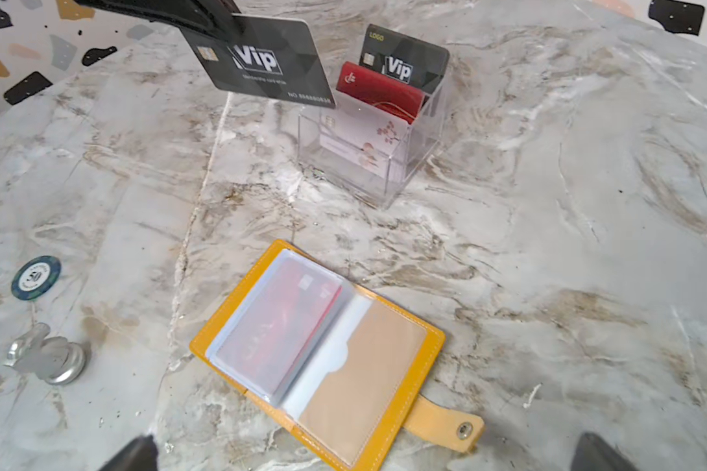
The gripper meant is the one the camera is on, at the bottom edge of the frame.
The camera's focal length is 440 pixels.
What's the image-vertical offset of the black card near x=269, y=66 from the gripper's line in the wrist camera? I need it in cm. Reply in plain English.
The up/down offset of the black card near x=269, y=66 from the tool axis, in the gripper frame, is 4.6 cm up.
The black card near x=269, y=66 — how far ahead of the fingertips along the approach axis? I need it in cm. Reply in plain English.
To be level with the black card near x=269, y=66, the gripper must still advance 18.2 cm.
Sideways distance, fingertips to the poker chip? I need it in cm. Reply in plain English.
Relative to the jaws, the side-to-side position of the poker chip is 28.0 cm left.
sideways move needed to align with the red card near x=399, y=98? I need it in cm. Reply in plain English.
Centering the tool tip on the red card near x=399, y=98 calls for a sideways translation of 3.2 cm right.
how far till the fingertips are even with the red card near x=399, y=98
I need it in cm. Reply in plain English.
Depth-wise, along the approach, the red card near x=399, y=98 lies in front of the fingers by 31.4 cm.
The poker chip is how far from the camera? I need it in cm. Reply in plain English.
The image puts the poker chip at a depth of 38.1 cm.
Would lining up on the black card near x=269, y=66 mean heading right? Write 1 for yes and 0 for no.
0
